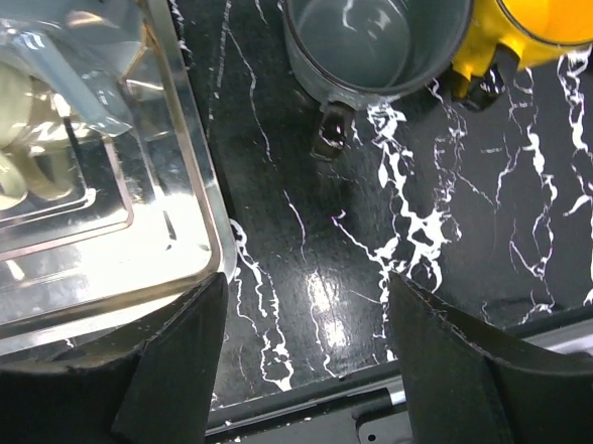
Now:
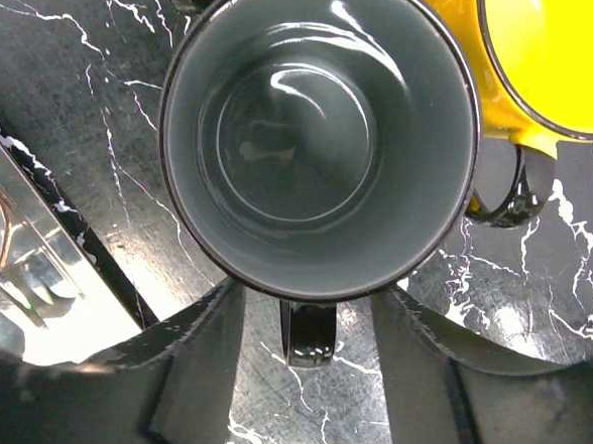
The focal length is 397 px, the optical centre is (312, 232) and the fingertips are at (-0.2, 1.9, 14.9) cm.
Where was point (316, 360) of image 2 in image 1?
[332, 151]
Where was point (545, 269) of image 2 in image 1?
[513, 205]
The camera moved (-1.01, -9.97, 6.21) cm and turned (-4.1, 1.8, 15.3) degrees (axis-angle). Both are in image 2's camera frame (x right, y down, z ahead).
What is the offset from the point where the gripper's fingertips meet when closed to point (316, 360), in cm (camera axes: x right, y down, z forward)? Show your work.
Same point in image 1: (332, 151)
Lens distortion: small
Corrected for the turn = (332, 151) rotated by (4.1, -1.8, -15.3) degrees = (294, 120)
Disparity in y = 120 - 360 = -240 px
Pixels from centre = 120 - 232 = -112 px
Depth = (focal length * move down - pixels from centre * move ahead) / disparity = (397 * (-9.97) - (-112) * 6.21) / (-240) = (-3958.09 - (-695.52)) / (-240) = -3262.57 / (-240) = 13.6 cm
Right of the camera = (x - centre x) * depth / focal length = (316 - 312) * 13.6 / 397 = 0.1 cm
Down from the camera = (y - centre y) * depth / focal length = (360 - 232) * 13.6 / 397 = 4.4 cm
From the fingertips = (right, down, depth) - fingertips = (0.1, 4.4, 13.6) - (-0.2, 1.9, 14.9) = (0.3, 2.5, -1.3) cm
Between the fingers? maybe
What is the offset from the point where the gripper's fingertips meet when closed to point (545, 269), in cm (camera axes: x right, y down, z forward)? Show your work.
Same point in image 1: (513, 205)
Lens distortion: small
Corrected for the turn = (513, 205) rotated by (4.1, -1.8, -15.3) degrees = (482, 127)
Disparity in y = 127 - 269 = -142 px
Pixels from centre = 127 - 232 = -105 px
Depth = (focal length * move down - pixels from centre * move ahead) / disparity = (397 * (-9.97) - (-105) * 6.21) / (-142) = (-3958.09 - (-652.05)) / (-142) = -3306.04 / (-142) = 23.3 cm
Right of the camera = (x - centre x) * depth / focal length = (545 - 312) * 23.3 / 397 = 13.7 cm
Down from the camera = (y - centre y) * depth / focal length = (269 - 232) * 23.3 / 397 = 2.2 cm
From the fingertips = (right, down, depth) - fingertips = (13.7, 2.2, 23.3) - (-0.2, 1.9, 14.9) = (13.9, 0.3, 8.4) cm
Between the fingers? no
